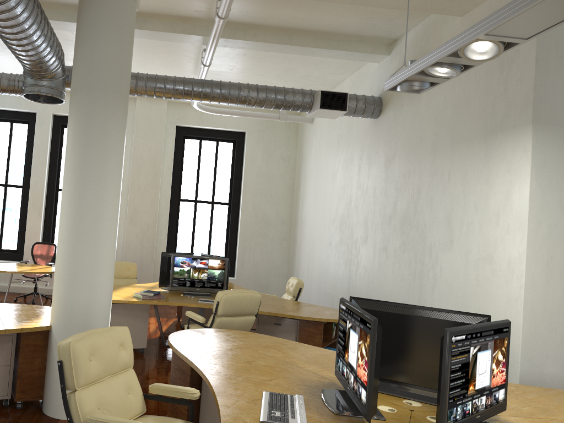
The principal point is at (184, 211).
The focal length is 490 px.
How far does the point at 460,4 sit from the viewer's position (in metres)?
4.93

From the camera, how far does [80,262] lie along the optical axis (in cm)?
409

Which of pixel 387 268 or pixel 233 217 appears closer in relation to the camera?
pixel 387 268

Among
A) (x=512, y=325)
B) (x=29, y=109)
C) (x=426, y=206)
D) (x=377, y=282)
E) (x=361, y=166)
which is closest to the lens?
(x=512, y=325)

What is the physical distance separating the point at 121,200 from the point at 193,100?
4.34 metres

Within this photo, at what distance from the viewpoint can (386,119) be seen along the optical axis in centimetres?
676

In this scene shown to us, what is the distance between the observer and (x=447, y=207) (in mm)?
5183

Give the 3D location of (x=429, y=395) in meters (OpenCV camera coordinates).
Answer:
(1.48, 1.11, 2.95)

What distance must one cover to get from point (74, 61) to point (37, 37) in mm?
825

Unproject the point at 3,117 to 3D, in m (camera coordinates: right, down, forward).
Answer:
(-4.00, -2.09, 10.80)

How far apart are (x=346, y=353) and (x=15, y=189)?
15069mm

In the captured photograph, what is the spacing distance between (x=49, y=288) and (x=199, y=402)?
23.9 feet

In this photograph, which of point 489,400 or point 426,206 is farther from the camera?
point 426,206

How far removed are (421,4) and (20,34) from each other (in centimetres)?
400

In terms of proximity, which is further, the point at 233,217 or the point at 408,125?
the point at 233,217

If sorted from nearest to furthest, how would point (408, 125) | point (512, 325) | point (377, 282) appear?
point (512, 325)
point (408, 125)
point (377, 282)

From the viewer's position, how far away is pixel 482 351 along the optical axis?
2.48m

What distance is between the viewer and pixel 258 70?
8296 mm

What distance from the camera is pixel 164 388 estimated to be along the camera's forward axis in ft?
9.86

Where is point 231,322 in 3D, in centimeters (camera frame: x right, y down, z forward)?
(52, 124, 547)

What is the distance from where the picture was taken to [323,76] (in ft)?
27.4

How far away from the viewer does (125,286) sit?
717 centimetres

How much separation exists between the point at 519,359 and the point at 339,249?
409cm
